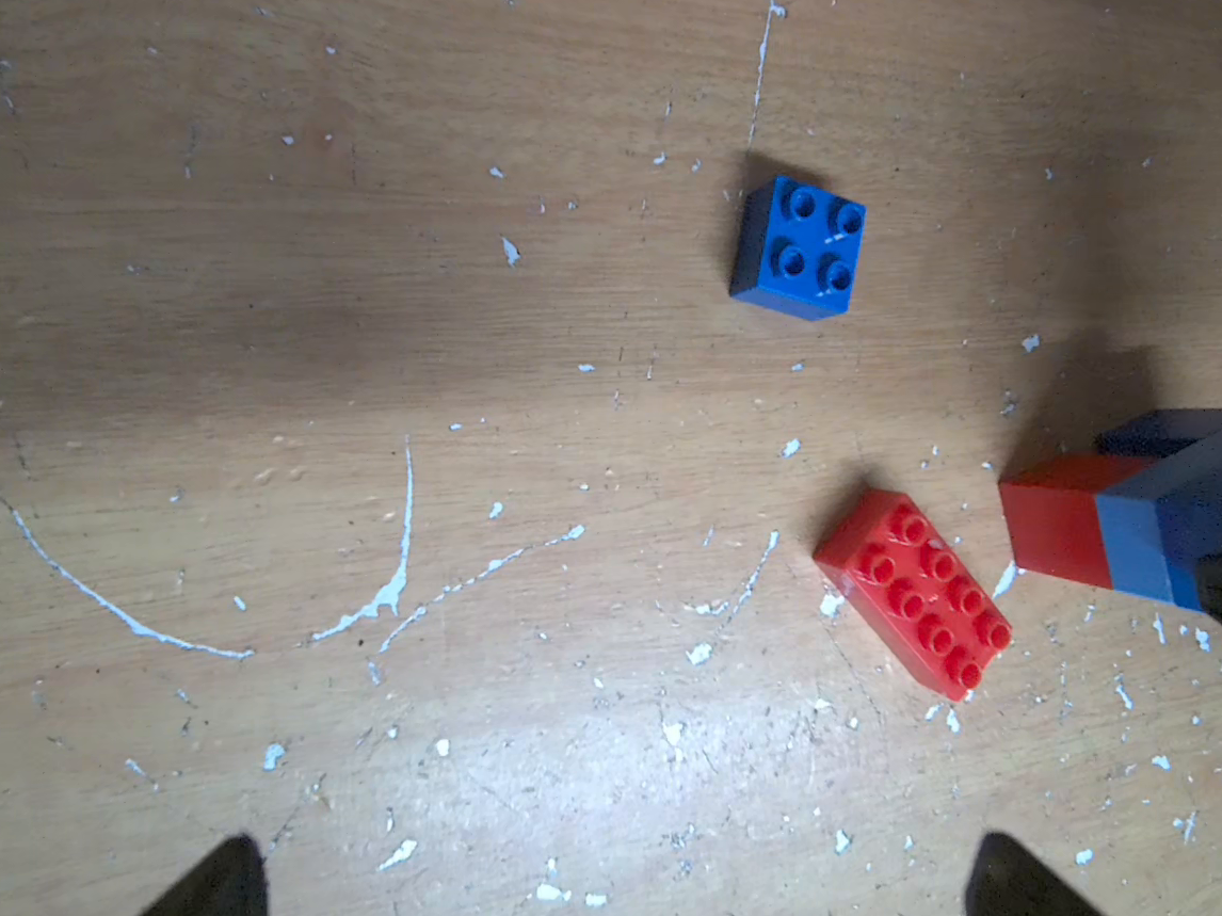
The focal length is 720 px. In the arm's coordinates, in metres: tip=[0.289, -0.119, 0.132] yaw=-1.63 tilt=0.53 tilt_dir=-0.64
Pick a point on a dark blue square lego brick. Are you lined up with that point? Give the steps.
Dark blue square lego brick: pixel (801, 226)
Going straight down, the gripper lands at: (462, 622)
Error right in the image ≈ 0.100 m
Error up in the image ≈ 0.111 m
Image right, in the arm's axes = (cos(yaw), sin(yaw)) = (cos(-1.63), sin(-1.63)) = (-0.059, -0.998)
Image up, in the arm's axes = (-sin(yaw), cos(yaw)) = (0.998, -0.059)
Move = error right · image right + error up · image up = 0.100 · (-0.059, -0.998) + 0.111 · (0.998, -0.059) = (0.105, -0.106) m
New position = tip + move = (0.289, -0.119) + (0.105, -0.106) = (0.394, -0.225) m
Length of the move = √(0.105² + (-0.106)²) = 0.149 m
Lined up (within 0.02 m)? 0.149 ≥ 0.02, so no
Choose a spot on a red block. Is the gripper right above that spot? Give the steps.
Red block: pixel (886, 559)
Going straight down, the gripper lands at: (462, 622)
Error right in the image ≈ 0.132 m
Error up in the image ≈ 0.014 m
Image right, in the arm's axes = (cos(yaw), sin(yaw)) = (cos(-1.63), sin(-1.63)) = (-0.059, -0.998)
Image up, in the arm's axes = (-sin(yaw), cos(yaw)) = (0.998, -0.059)
Move = error right · image right + error up · image up = 0.132 · (-0.059, -0.998) + 0.014 · (0.998, -0.059) = (0.006, -0.133) m
New position = tip + move = (0.289, -0.119) + (0.006, -0.133) = (0.295, -0.252) m
Length of the move = √(0.006² + (-0.133)²) = 0.133 m
Lined up (within 0.02 m)? 0.133 ≥ 0.02, so no
